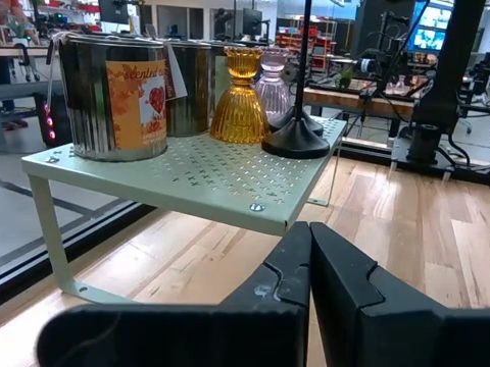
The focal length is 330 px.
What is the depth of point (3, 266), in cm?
32.4
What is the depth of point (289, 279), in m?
0.068
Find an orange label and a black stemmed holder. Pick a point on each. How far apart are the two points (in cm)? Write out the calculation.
Orange label: at (135, 77), depth ≈ 24.7 cm
Black stemmed holder: at (293, 143), depth ≈ 30.8 cm
Gap across the image ≈ 12.8 cm
Depth gap = 30.8 - 24.7 = 6.1 cm
Total distance = √(gap across the image² + depth gap²) = √(12.8² + 6.1²) = 14.2 cm
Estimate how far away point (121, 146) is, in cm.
25.9
